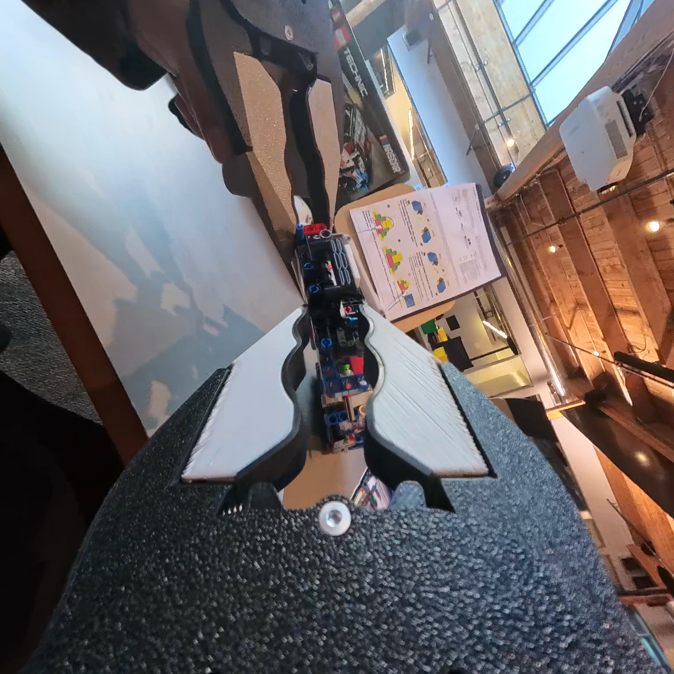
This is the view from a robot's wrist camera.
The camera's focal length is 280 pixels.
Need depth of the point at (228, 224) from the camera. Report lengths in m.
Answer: 0.355 m
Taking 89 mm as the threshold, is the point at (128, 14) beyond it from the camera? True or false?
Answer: true
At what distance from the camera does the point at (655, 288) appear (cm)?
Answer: 354.2 cm
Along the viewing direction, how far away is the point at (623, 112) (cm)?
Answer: 226.6 cm
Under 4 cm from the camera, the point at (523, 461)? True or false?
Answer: false
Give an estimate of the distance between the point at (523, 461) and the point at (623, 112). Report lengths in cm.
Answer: 363.9 cm
